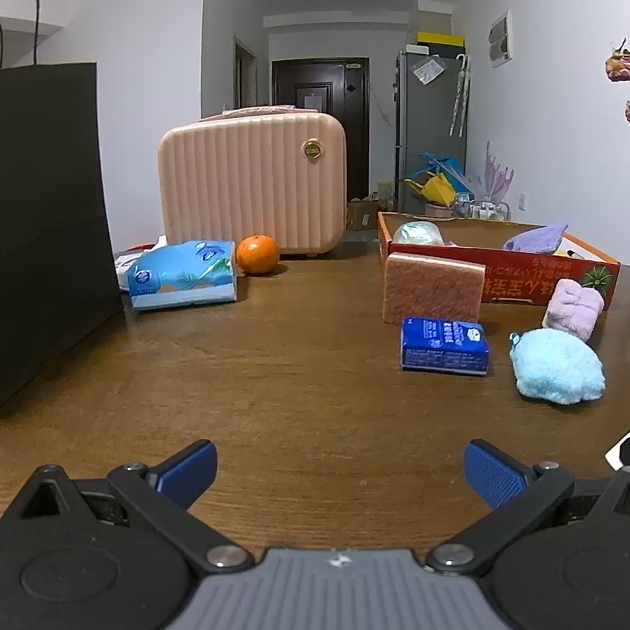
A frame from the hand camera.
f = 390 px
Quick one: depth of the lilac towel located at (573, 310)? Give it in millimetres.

349

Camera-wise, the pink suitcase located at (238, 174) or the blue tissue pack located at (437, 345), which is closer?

blue tissue pack

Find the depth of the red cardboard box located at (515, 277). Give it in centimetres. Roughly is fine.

44

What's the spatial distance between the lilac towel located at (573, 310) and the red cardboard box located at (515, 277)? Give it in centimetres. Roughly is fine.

10

